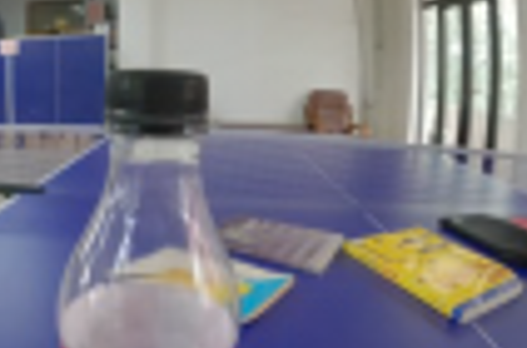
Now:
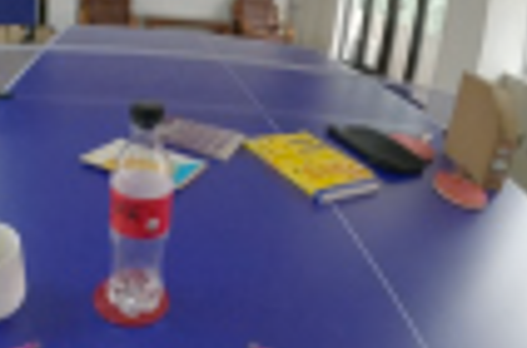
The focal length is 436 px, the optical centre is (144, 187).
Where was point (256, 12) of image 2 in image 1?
[330, 114]
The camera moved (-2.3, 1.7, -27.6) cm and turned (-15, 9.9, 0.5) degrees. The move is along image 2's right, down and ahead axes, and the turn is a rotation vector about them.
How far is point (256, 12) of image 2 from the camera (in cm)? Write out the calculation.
In image 1: (330, 114)
Lens distortion: too large to triangulate
Depth ≈ 588.3 cm
